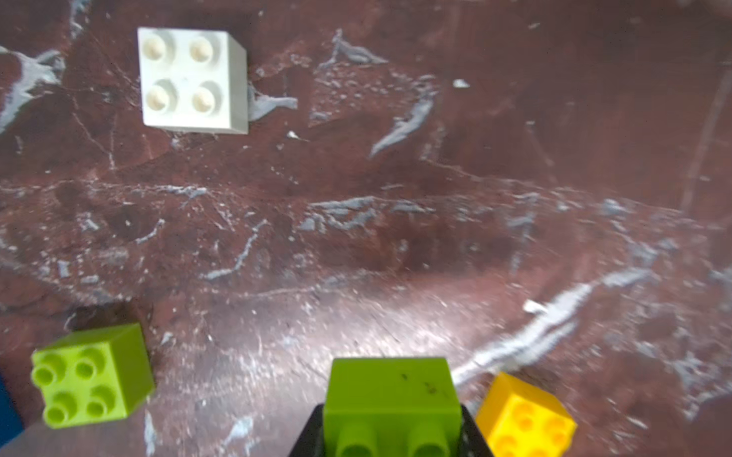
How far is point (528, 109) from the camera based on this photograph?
0.14m

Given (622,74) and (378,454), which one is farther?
(622,74)

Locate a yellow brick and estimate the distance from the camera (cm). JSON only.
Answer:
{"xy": [525, 427], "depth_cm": 14.3}

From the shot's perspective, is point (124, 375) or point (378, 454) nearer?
point (378, 454)

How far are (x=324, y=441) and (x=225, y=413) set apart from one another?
0.12 meters

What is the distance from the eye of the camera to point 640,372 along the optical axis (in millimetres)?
156

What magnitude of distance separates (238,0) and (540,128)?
0.14 metres

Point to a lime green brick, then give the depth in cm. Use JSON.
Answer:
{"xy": [388, 386], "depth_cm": 7.9}

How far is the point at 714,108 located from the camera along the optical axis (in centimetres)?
13.8

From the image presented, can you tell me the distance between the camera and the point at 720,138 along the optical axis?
14.0 centimetres

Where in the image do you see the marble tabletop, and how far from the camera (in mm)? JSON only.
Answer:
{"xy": [538, 167], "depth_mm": 145}

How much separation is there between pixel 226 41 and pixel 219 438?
0.549 feet

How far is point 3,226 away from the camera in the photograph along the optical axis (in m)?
0.16

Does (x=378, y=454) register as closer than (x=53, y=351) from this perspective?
Yes

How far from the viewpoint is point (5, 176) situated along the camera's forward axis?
0.16 meters

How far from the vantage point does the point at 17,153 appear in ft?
0.51

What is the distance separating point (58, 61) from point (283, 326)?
0.14 m

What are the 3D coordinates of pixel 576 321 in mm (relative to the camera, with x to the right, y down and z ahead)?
(102, 42, 154)

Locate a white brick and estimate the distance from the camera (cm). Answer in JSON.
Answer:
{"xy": [193, 79], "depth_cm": 12.9}

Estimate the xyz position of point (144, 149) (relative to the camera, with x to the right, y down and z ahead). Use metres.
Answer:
(-0.095, -0.032, 0.152)

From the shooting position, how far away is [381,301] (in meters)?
0.16
